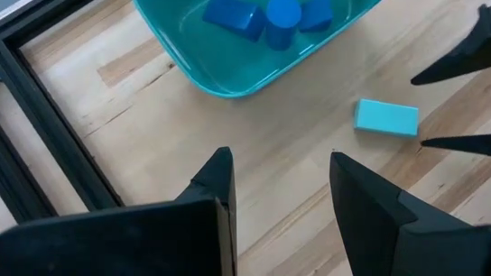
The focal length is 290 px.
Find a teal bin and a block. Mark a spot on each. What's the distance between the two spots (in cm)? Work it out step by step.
Teal bin: pixel (233, 63), depth ≈ 30.6 cm
Block: pixel (385, 118), depth ≈ 29.2 cm
Difference across the image ≈ 16.5 cm
Depth difference = 30.6 − 29.2 = 1.4 cm
Distance = √(difference across the image² + depth difference²) = √(16.5² + 1.4²) = 16.6 cm
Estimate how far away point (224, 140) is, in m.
0.297
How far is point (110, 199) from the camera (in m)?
0.271
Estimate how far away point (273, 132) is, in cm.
30.1
